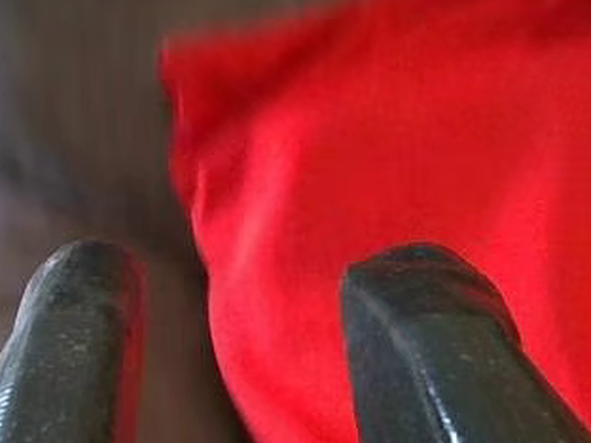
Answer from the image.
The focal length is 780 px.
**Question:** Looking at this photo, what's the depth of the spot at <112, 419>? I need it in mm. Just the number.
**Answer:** 62

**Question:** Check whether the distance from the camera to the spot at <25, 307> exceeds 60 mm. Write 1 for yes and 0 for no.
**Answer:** 1

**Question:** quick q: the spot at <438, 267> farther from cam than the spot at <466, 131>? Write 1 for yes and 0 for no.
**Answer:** 0

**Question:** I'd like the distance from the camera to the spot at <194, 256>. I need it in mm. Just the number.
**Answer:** 557

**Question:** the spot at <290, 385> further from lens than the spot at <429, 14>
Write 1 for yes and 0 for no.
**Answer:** 0

